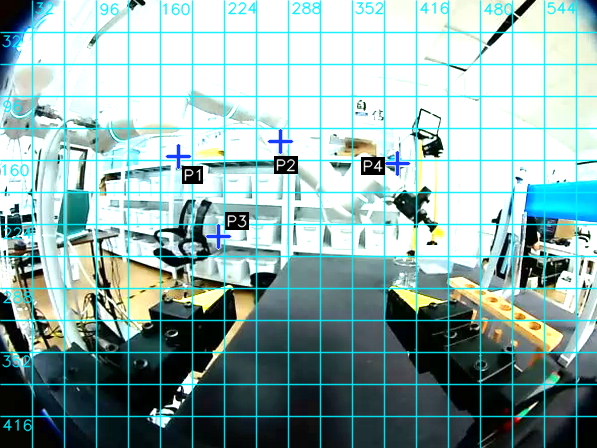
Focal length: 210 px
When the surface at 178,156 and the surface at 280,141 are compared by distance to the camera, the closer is the surface at 280,141.
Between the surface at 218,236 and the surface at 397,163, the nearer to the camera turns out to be the surface at 397,163.
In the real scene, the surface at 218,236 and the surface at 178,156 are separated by 1.1 m, point to point.
